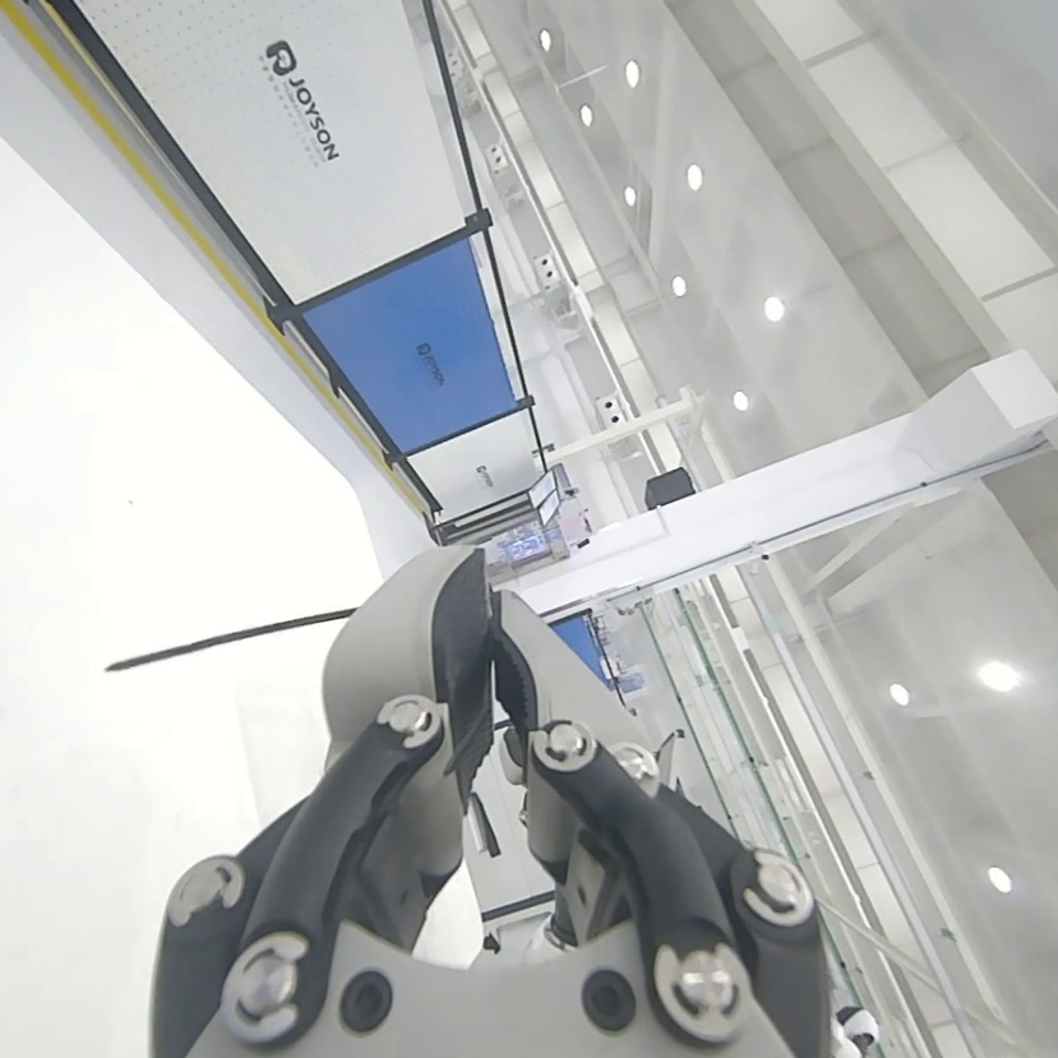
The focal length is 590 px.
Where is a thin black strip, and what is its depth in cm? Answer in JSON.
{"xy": [472, 223], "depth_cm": 220.4}
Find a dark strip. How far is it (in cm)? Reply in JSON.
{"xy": [166, 654], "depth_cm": 32.5}
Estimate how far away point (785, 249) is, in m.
3.39
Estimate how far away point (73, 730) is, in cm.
25.3
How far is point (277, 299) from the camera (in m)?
2.28
